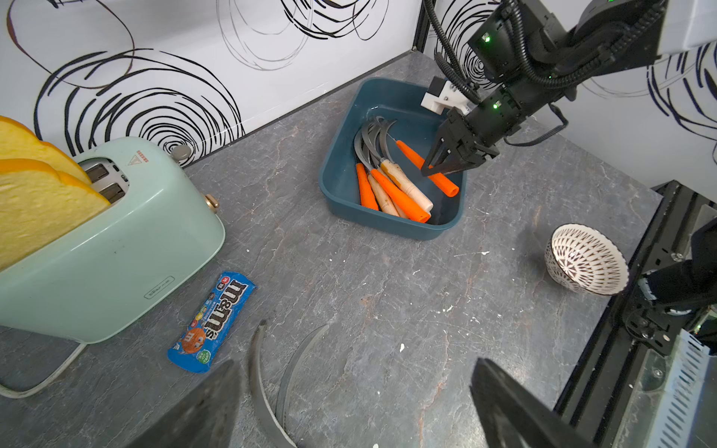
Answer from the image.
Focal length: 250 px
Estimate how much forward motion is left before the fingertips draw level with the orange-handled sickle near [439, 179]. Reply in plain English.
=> Around 14.1 inches to go.
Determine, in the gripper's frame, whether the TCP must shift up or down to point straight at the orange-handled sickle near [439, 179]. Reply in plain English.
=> It's down.
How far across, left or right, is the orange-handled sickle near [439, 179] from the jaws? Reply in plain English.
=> I'd say 5.7 inches right.
